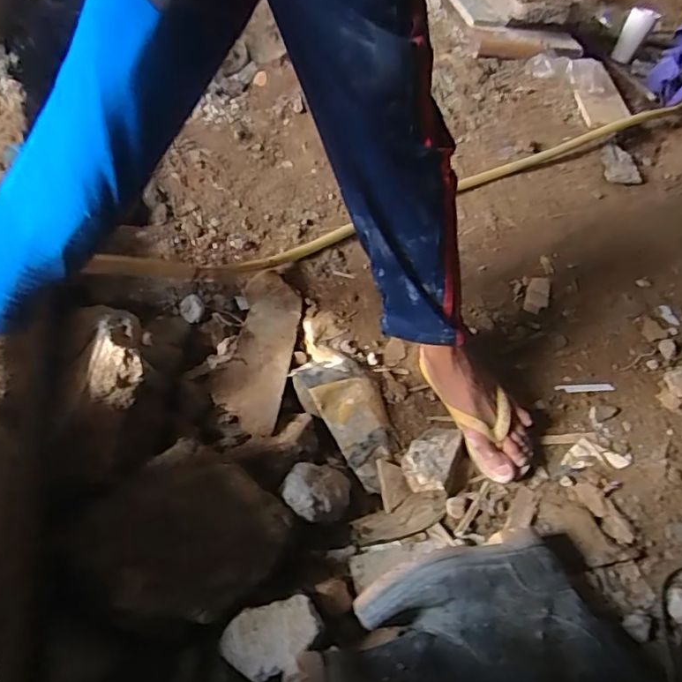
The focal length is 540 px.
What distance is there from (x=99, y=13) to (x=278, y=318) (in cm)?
65.4

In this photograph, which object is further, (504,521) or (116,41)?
(504,521)

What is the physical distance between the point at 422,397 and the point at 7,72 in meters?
0.943

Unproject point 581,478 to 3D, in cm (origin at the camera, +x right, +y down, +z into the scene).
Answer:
(35.0, 20.0, 79.3)

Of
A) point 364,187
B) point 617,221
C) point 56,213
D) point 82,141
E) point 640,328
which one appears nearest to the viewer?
point 82,141

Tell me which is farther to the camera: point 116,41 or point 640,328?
point 640,328

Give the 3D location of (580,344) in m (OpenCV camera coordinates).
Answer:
(0.422, 0.006, 0.955)

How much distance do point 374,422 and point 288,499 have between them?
19.5cm

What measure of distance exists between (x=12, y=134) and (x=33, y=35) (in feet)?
0.953

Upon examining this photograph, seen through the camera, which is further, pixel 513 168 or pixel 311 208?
pixel 513 168

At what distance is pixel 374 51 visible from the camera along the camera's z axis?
0.518m

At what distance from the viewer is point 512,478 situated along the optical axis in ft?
2.529

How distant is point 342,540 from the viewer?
0.735m

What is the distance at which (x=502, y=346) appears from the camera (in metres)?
0.940

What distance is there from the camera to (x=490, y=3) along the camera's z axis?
4.659ft

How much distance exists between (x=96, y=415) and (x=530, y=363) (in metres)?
0.675

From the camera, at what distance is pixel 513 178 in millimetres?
1170

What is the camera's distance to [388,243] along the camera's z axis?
2.264ft

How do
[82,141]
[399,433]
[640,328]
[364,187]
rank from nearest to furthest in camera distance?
1. [82,141]
2. [364,187]
3. [399,433]
4. [640,328]

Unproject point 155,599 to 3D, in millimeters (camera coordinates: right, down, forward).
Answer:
(-193, 269, 564)

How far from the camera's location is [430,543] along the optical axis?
0.730 metres

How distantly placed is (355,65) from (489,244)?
0.607m

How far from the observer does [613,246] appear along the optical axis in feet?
3.545
